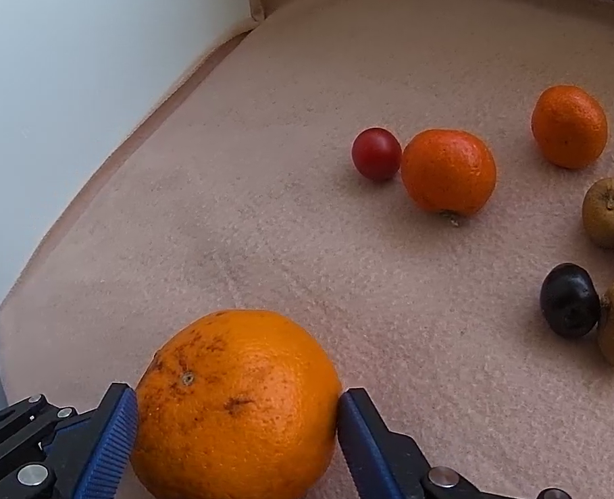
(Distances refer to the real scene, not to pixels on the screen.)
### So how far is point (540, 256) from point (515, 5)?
About 20.2 cm apart.

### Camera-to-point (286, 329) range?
Roughly 12.4 cm.

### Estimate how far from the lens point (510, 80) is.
Its depth is about 20.0 cm.

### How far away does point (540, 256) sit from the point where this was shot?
Roughly 14.7 cm from the viewpoint.

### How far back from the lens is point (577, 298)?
Roughly 11.6 cm from the viewpoint.

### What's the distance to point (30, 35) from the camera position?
Somewhere near 22.5 cm.

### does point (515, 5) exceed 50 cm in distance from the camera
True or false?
false

